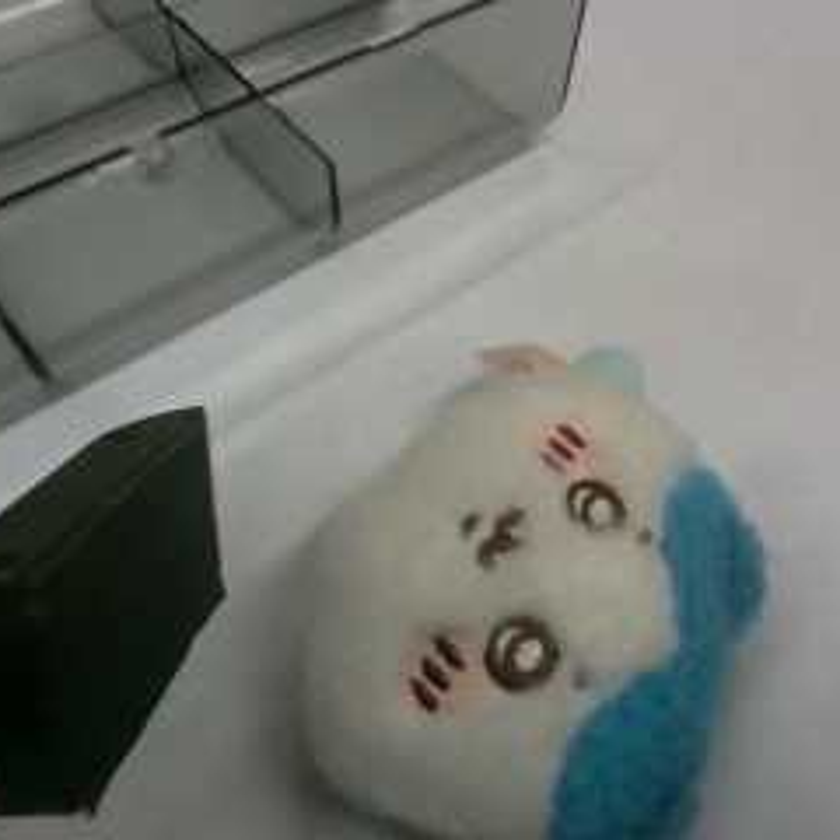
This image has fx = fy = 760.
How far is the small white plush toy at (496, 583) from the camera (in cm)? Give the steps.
Physical span ~ 5.3 cm
Endpoints: (327, 531), (732, 656)
Span in the image = sqrt((732 - 327)**2 + (656 - 531)**2) = 424 px
Depth = focal length * physical span / span in the image = 760 * 5.3 / 424 = 9.5 cm
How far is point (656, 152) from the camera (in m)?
0.18
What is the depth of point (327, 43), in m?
0.19
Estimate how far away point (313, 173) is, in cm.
13.3
